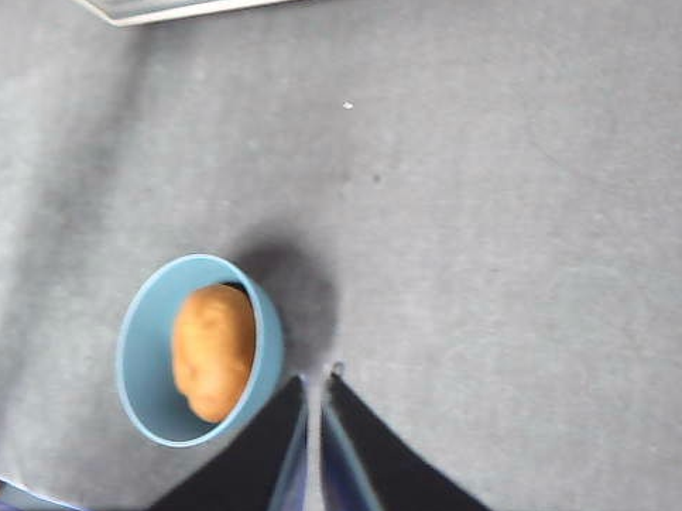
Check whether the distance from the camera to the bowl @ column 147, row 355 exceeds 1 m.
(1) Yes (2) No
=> 2
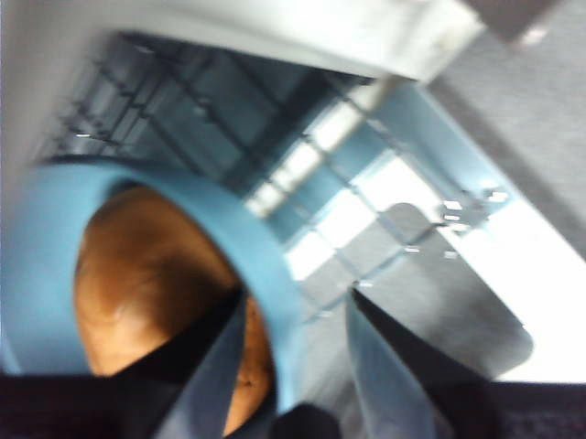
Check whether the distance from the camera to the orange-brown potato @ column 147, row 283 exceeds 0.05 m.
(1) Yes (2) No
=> 1
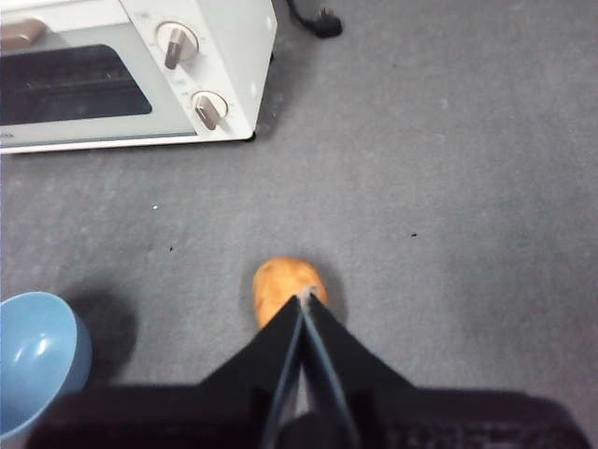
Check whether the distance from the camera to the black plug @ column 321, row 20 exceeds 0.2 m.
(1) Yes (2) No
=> 1
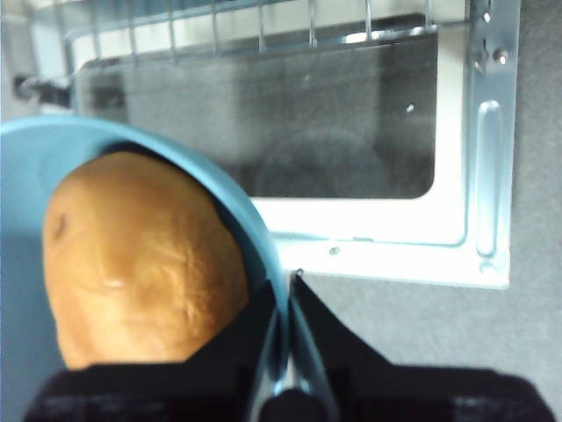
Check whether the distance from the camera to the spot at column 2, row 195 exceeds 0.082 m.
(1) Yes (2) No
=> 1
